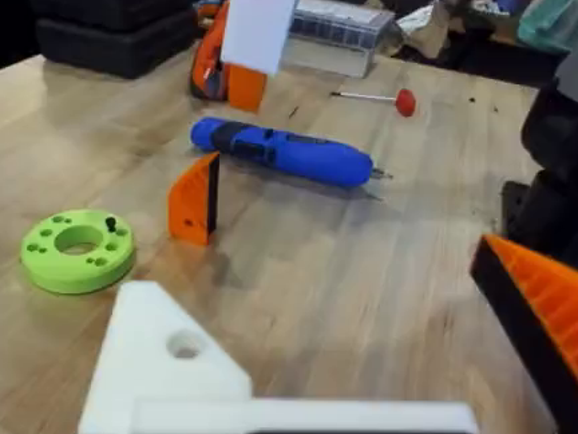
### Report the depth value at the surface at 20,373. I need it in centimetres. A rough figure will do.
30 cm

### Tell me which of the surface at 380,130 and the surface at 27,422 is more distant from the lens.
the surface at 380,130

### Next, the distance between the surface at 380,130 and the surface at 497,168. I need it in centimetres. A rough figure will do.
15 cm

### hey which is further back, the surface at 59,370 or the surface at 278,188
the surface at 278,188

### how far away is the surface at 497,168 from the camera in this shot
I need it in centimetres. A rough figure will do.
63 cm

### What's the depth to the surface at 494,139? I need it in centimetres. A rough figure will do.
70 cm

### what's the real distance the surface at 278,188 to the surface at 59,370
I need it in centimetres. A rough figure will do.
29 cm

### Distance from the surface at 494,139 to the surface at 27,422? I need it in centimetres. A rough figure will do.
65 cm

